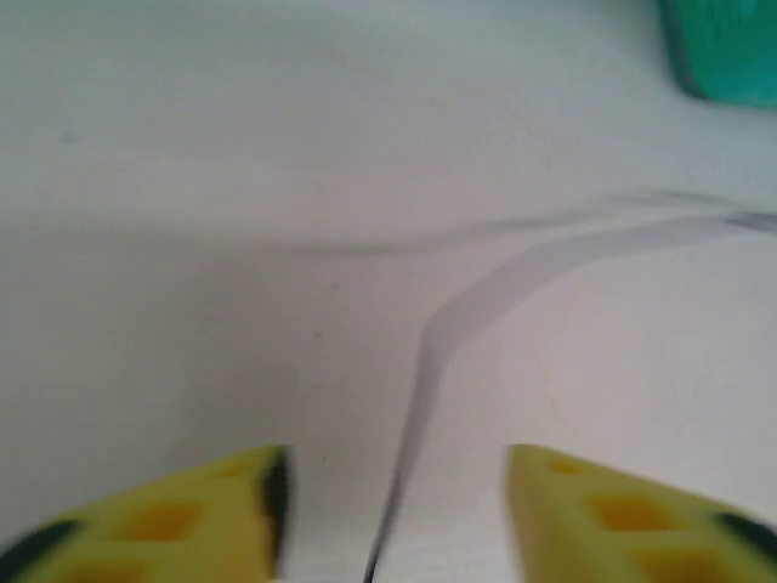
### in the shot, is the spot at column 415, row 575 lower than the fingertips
Yes

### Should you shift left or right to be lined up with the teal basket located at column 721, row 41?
Right

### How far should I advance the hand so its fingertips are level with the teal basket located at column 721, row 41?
14.3 centimeters

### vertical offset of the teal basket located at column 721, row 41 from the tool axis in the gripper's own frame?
8.0 centimeters up

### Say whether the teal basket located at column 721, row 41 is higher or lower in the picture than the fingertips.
Higher

